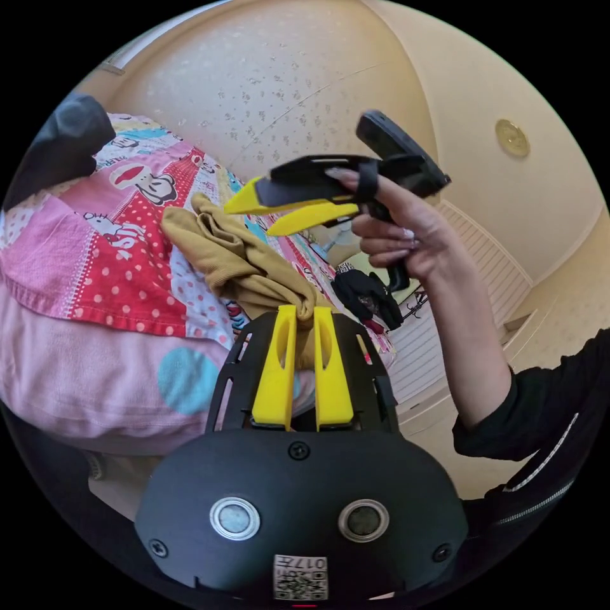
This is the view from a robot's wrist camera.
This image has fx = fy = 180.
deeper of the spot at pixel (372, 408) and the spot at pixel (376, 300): the spot at pixel (376, 300)
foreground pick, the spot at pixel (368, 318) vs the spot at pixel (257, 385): the spot at pixel (257, 385)
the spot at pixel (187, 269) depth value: 23.3 centimetres
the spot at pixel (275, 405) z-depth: 6.6 centimetres
